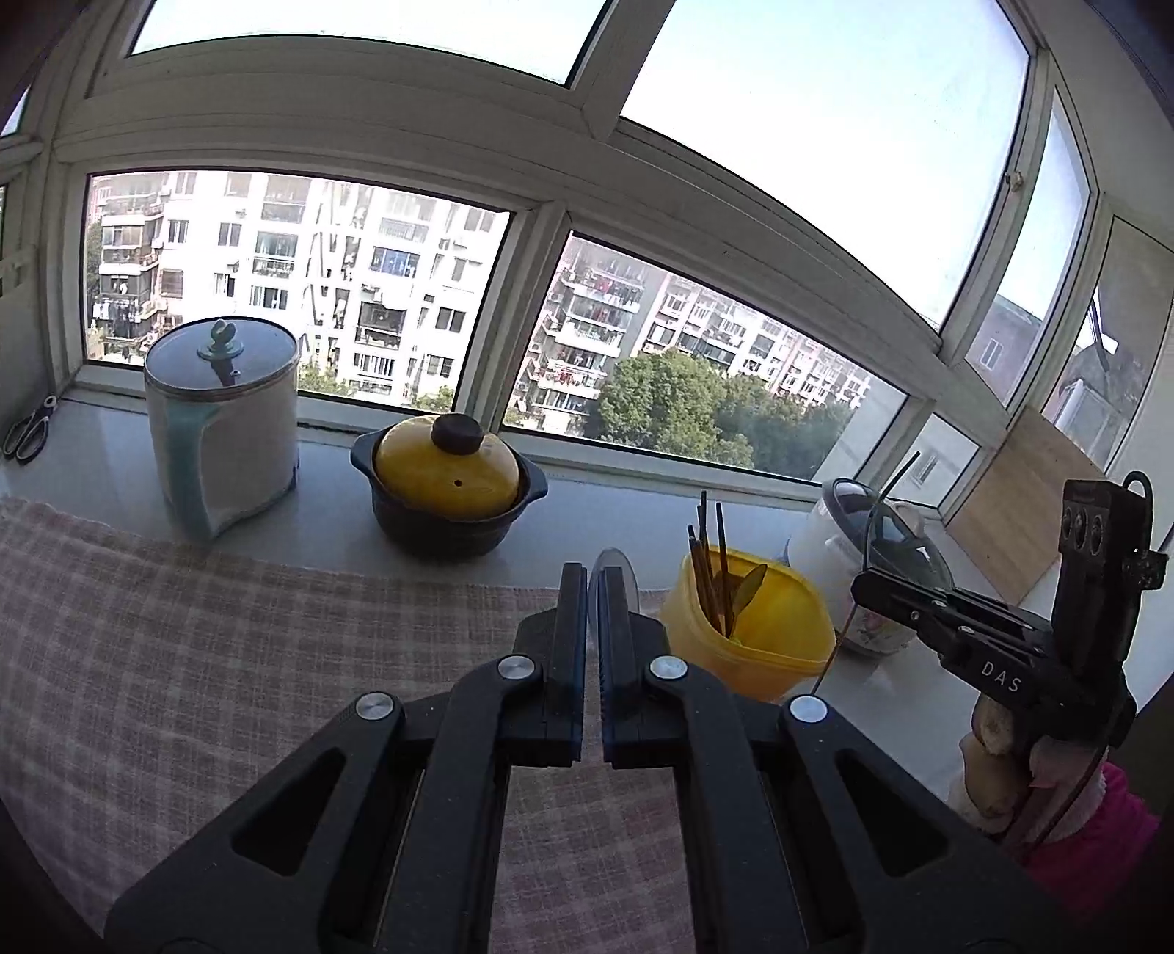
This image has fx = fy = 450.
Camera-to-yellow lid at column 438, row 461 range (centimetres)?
Estimated at 39.2 centimeters.
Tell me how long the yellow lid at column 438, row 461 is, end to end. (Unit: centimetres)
I'd say 14.3 centimeters.
